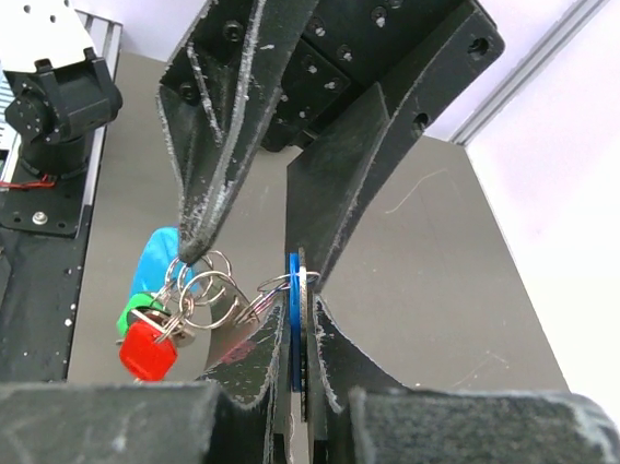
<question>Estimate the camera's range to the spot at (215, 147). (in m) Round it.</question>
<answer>0.14</answer>
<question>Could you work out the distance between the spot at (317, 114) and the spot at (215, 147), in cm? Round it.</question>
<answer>6</answer>
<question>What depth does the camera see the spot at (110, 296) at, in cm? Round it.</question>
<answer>44</answer>
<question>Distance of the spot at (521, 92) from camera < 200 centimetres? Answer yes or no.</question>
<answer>yes</answer>
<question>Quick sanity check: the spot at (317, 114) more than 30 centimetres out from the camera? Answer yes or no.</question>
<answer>no</answer>
